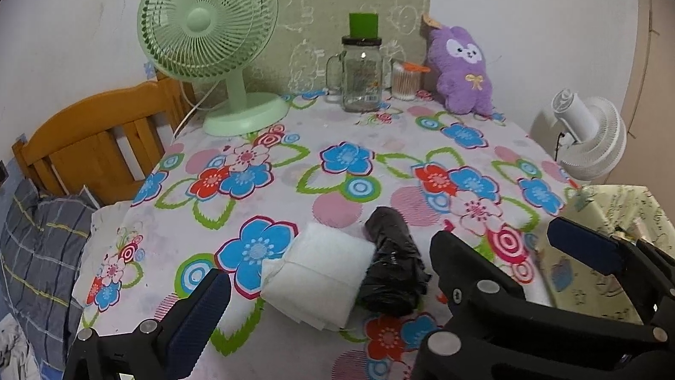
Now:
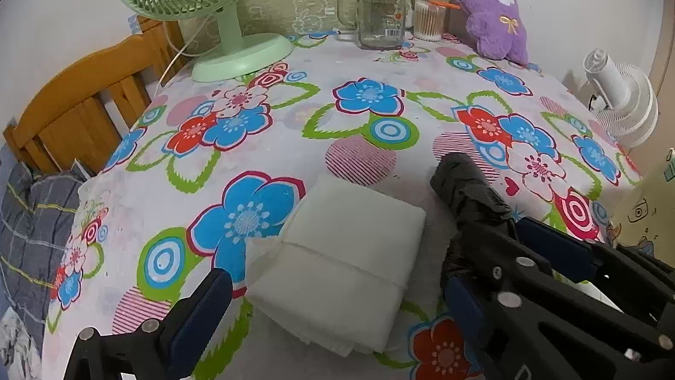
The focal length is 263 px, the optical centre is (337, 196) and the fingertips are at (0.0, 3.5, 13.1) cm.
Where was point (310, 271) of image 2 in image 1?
[301, 278]
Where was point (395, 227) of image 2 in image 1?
[355, 254]
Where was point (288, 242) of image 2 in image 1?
[288, 261]
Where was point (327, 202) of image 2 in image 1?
[312, 240]
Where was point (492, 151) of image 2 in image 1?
[438, 200]
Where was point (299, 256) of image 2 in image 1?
[294, 269]
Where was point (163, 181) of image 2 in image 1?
[190, 219]
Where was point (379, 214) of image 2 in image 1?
[346, 247]
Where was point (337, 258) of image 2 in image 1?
[317, 272]
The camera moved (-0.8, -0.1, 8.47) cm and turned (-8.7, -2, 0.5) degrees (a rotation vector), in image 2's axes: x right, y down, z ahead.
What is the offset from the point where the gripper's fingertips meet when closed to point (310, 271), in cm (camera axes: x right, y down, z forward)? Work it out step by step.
Match in image 1: (301, 278)
Lens distortion: small
With the camera's turn undone = (301, 278) rotated by (8.7, 2, -0.5) degrees = (312, 236)
Disparity in y = 236 − 271 = -35 px
Pixels from centre = 236 − 196 = 40 px
Depth = (focal length × move down − pixels from centre × move ahead) ÷ disparity = (263 × (-0.1) − 40 × 8.47) ÷ (-35) = (-26.3 − 338.8) ÷ (-35) = -365.1 ÷ (-35) = 10.4 cm
Right of the camera = (x − centre x) × depth ÷ focal length = (310 − 337) × 10.4 ÷ 263 = -1.1 cm
Down from the camera = (y − centre y) × depth ÷ focal length = (271 − 196) × 10.4 ÷ 263 = 3.0 cm
Offset = (right, down, depth) − fingertips = (-1.1, 3.0, 10.4) − (0.0, 3.5, 13.1) = (-1.1, -0.5, -2.7) cm
Is that point where the fingertips would close? maybe
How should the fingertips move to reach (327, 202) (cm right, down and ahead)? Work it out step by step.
Match in image 1: (312, 240)
Lens distortion: small
With the camera's turn undone = (312, 240) rotated by (8.7, 2, -0.5) degrees = (322, 200)
Disparity in x = 322 − 327 = -5 px, too small to triangulate
Depth ≈ 13.8 cm
Right of the camera = (x − centre x) × depth ÷ focal length = (327 − 337) × 13.8 ÷ 263 = -0.5 cm
Down from the camera = (y − centre y) × depth ÷ focal length = (202 − 196) × 13.8 ÷ 263 = 0.3 cm
Offset = (right, down, depth) − fingertips = (-0.5, 0.3, 13.8) − (0.0, 3.5, 13.1) = (-0.5, -3.2, 0.7) cm
Is that point where the fingertips would close? no
